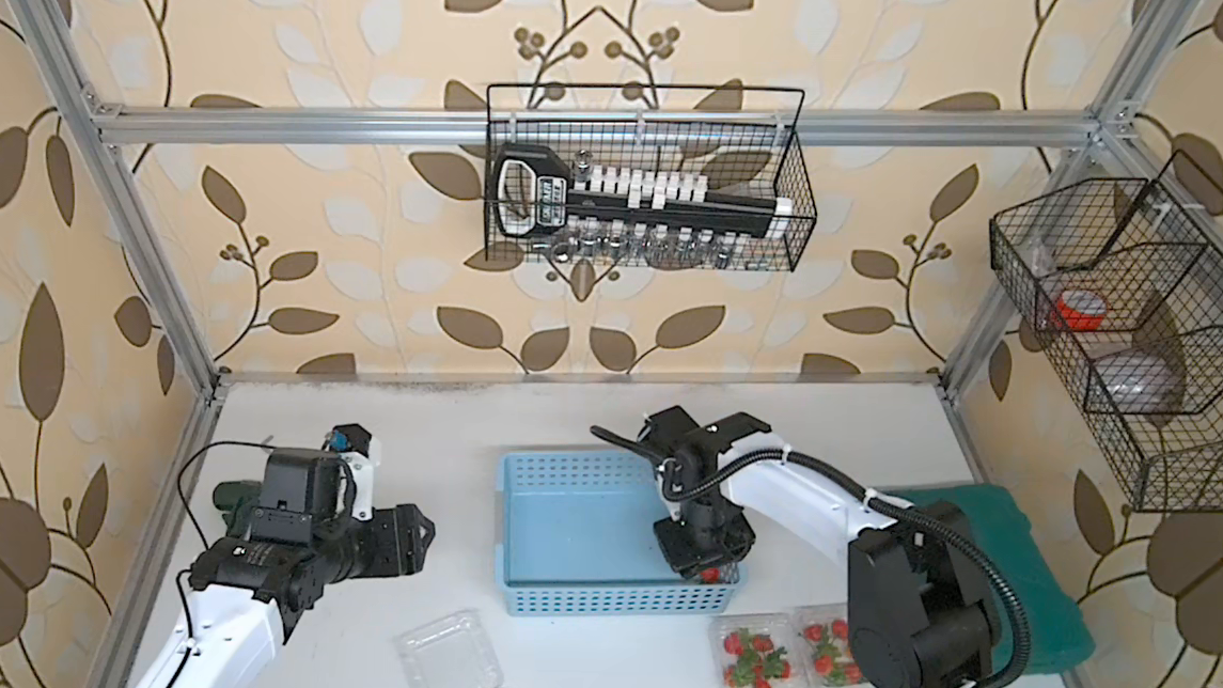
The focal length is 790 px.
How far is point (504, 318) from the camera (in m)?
1.194
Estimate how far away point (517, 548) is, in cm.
105.1
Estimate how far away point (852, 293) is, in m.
1.145
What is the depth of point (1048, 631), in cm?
91.0
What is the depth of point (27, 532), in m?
0.889
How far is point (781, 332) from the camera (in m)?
1.209
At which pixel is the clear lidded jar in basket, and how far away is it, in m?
(1114, 382), 0.736 m
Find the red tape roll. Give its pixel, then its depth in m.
(1077, 310), 0.829 m
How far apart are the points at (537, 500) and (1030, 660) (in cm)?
65.6
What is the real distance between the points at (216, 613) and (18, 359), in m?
0.502
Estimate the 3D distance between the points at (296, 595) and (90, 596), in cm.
55.9
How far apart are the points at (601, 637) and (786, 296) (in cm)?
57.6
